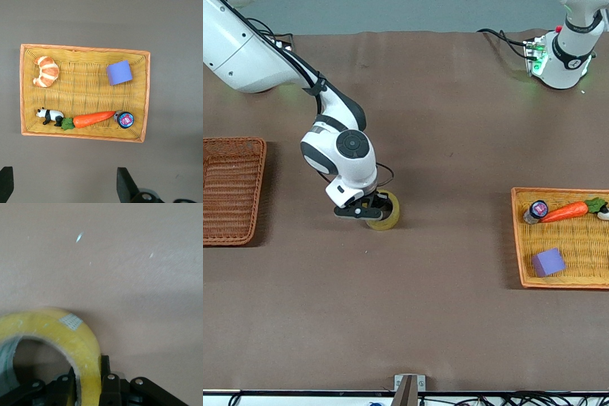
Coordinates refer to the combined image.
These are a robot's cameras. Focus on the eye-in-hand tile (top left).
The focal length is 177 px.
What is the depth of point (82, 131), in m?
0.59
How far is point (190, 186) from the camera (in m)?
0.64
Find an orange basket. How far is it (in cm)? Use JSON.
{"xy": [145, 95], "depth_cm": 54.3}
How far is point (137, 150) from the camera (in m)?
0.63
